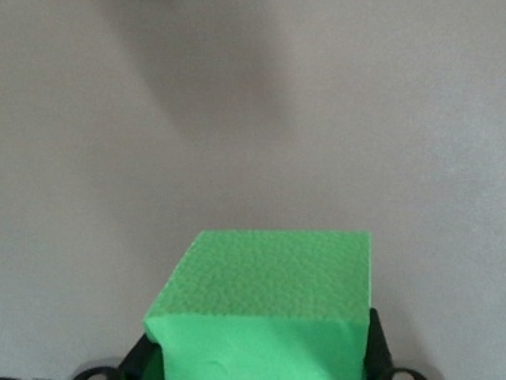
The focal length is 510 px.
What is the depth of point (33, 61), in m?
0.297
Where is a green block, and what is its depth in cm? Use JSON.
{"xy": [259, 318], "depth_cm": 12.6}
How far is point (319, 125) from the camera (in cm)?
30.0
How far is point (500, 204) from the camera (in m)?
0.311
